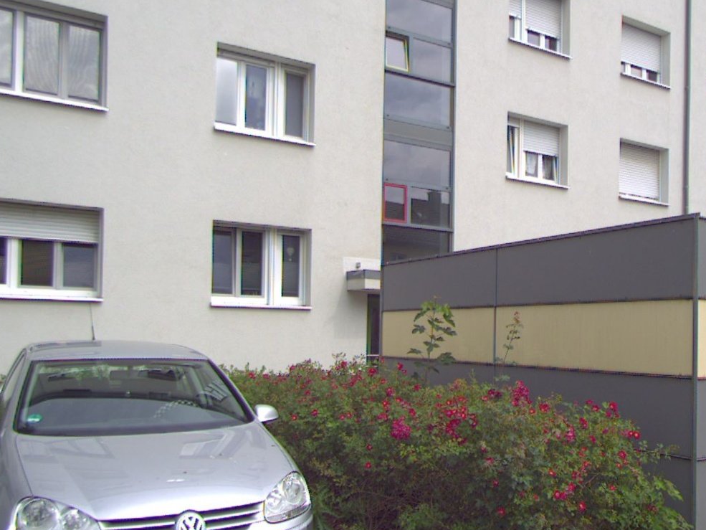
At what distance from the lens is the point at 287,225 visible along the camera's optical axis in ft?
41.5

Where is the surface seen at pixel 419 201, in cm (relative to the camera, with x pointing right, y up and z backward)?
(149, 134, -1564)

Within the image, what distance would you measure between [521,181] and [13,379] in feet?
39.6

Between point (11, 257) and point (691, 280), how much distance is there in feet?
30.8

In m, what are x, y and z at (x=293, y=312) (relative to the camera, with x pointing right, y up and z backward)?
(-1.00, -0.80, -12.35)

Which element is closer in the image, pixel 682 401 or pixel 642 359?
pixel 682 401

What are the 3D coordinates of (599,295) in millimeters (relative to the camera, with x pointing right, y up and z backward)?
(2000, -239, -5556)

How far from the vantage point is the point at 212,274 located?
1214 cm

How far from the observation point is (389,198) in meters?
16.3

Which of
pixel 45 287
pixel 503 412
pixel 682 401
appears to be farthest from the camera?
pixel 45 287

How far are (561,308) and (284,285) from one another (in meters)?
7.50

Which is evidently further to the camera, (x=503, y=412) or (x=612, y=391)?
(x=612, y=391)

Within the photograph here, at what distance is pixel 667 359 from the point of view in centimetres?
488

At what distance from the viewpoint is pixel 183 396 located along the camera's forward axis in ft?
16.5

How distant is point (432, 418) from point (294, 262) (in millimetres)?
8100

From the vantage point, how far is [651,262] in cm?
507

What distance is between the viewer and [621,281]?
5299 millimetres

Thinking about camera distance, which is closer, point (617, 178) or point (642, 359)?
point (642, 359)

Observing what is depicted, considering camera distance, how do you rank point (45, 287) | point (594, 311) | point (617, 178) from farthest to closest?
point (617, 178) > point (45, 287) > point (594, 311)

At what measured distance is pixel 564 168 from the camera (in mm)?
15527

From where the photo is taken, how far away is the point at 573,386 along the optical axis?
5.71 metres

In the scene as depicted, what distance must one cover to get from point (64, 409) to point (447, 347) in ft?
12.0

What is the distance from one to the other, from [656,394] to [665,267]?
890 millimetres
